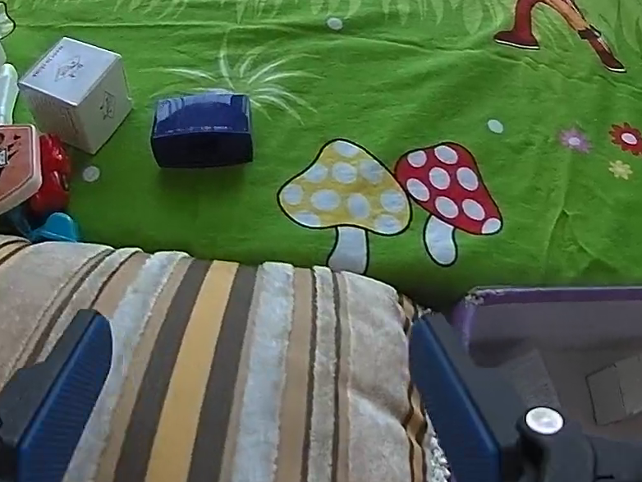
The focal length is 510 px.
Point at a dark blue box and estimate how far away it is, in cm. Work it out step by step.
Position in the image: (204, 128)
Endpoints: (151, 135), (251, 125)
Size in pixels = sqrt((251 - 151)**2 + (135 - 125)**2) = 100 px
Real size ~ 4.8 cm
Depth = focal length * real size / size in pixels = 510 * 4.8 / 100 = 24.5 cm
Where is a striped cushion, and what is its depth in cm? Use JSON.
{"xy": [179, 438], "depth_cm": 11.9}
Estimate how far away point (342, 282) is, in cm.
20.2
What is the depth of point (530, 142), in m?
0.265
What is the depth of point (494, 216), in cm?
24.0
